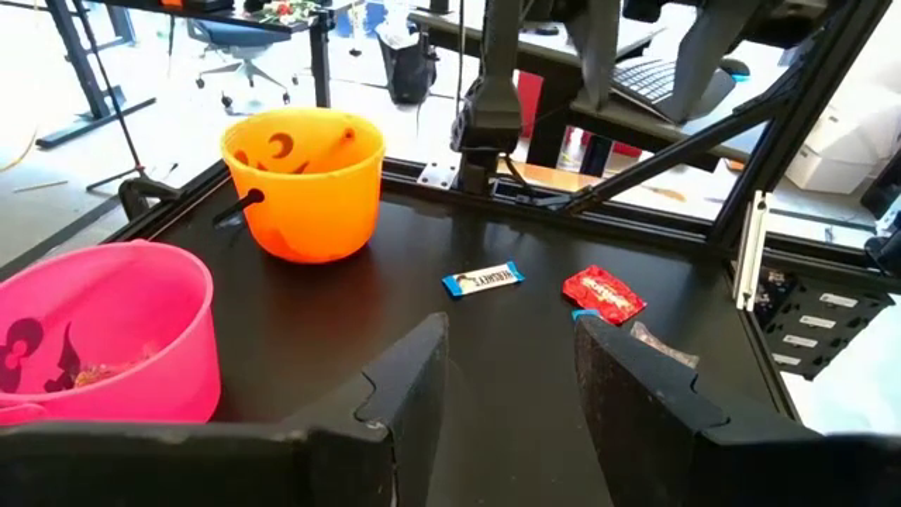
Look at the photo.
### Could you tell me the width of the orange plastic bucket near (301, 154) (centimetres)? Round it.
14 cm.

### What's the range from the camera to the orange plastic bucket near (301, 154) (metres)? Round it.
0.58 m.

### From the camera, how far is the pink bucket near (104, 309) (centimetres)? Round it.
37 cm.

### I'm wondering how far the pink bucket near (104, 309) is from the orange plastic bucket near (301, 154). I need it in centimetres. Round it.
29 cm.

